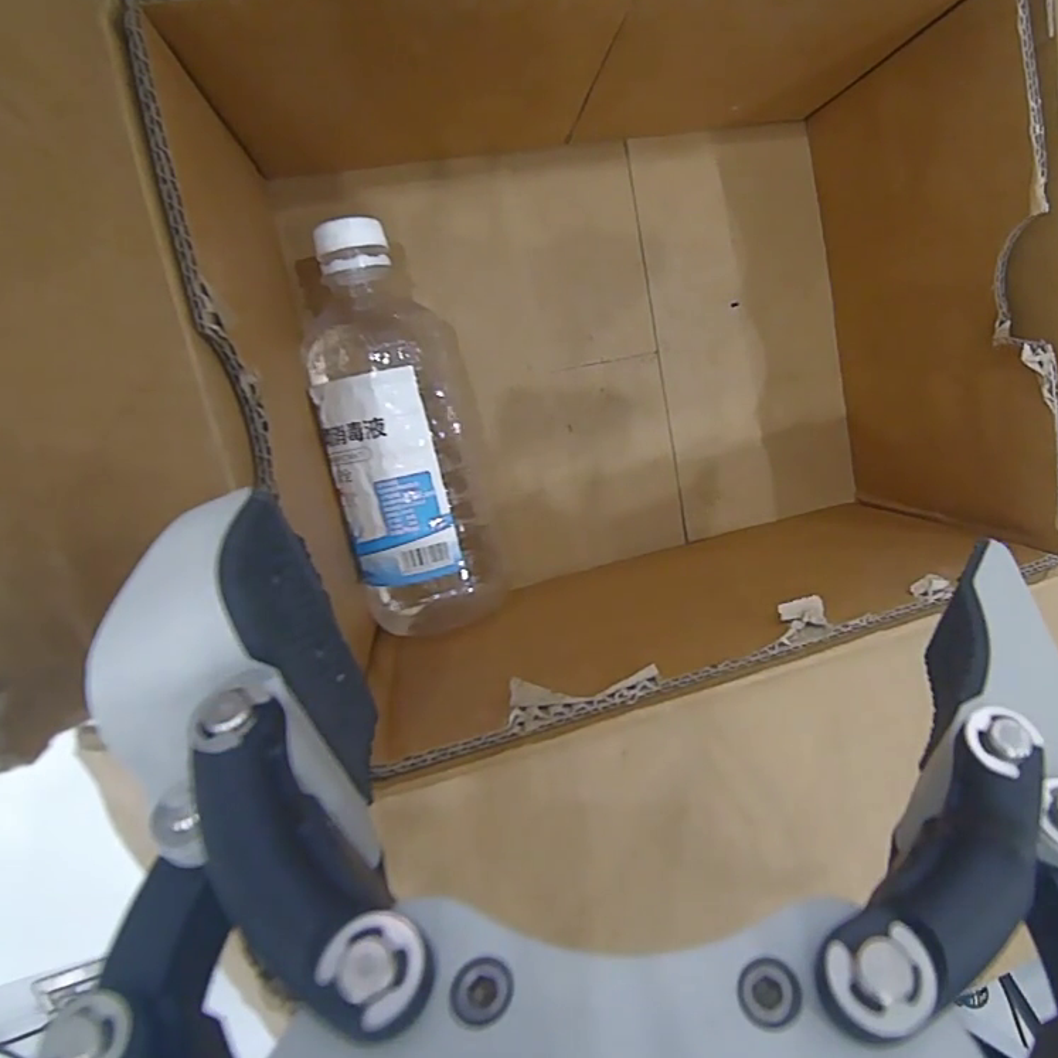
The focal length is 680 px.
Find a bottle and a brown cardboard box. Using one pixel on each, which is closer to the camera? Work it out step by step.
Bottle: pixel (383, 366), depth ≈ 28.8 cm
Brown cardboard box: pixel (836, 235), depth ≈ 37.7 cm
Comparison: 28.8 < 37.7
Answer: bottle
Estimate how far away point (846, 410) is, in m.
0.407
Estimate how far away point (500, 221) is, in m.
0.343
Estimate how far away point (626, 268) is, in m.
0.363
